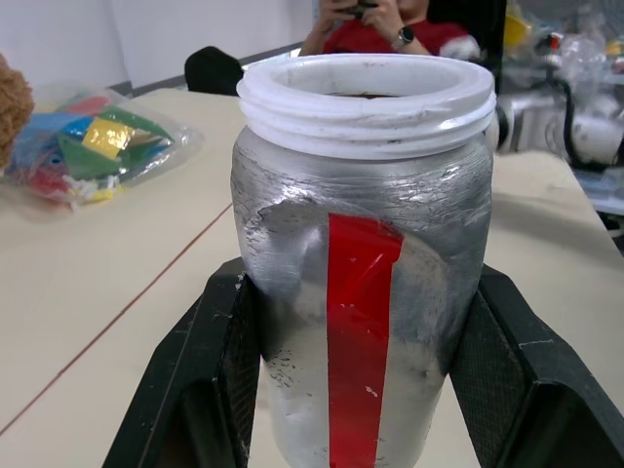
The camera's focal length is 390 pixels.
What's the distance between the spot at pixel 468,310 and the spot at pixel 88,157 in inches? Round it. 17 inches
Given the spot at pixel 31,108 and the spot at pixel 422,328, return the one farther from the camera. The spot at pixel 31,108
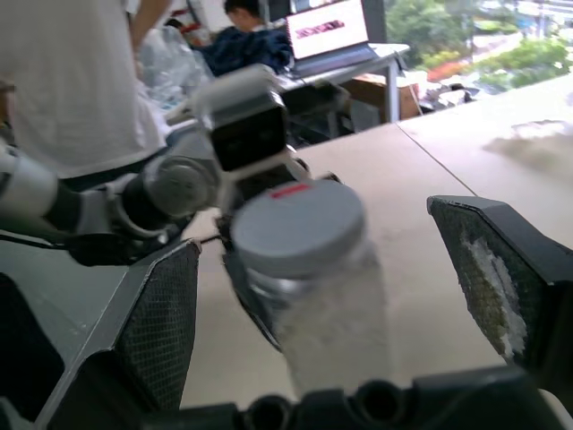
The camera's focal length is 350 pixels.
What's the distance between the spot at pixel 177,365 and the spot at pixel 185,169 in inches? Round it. 9 inches
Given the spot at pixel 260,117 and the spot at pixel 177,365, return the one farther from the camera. The spot at pixel 260,117
